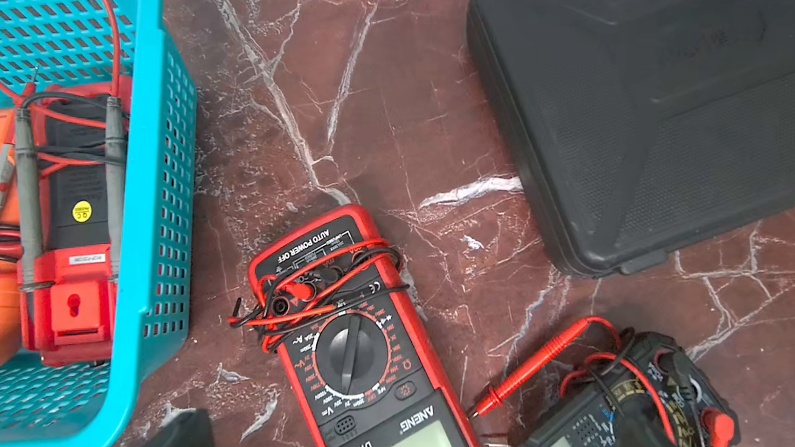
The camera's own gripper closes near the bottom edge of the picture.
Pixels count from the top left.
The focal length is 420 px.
Sideways, where's the red multimeter seen at (374, 383) compared to the fingertips (cm)? No need to be exact. Don't use digits.
Two centimetres left.
You're looking through the wrist camera. How would you move to aim straight at the black hard case seen at (710, 74) (cm)? No need to be exact. Don't use digits.
Seventeen centimetres right, four centimetres up.
Is the gripper going to be short of the black hard case seen at (710, 74) even after moving 23 centimetres in the direction it points? (yes/no)
No.
